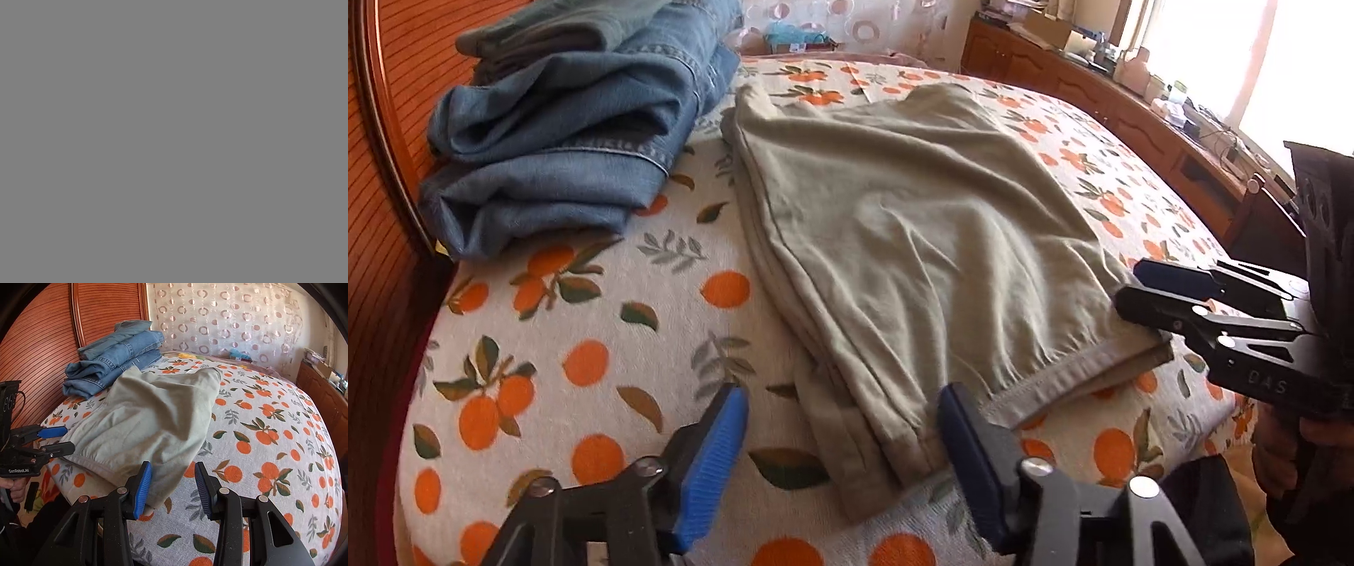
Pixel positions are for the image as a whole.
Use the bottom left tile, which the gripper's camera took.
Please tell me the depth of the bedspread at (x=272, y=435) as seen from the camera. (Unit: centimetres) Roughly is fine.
16 centimetres.
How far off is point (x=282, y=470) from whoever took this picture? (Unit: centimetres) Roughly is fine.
12 centimetres.
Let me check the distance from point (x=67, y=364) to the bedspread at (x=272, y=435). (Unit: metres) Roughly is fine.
0.97 metres.
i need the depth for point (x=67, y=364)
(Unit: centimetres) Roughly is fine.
55 centimetres.
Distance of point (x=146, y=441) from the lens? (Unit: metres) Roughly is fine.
0.15 metres.
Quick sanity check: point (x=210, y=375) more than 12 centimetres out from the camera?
Yes.
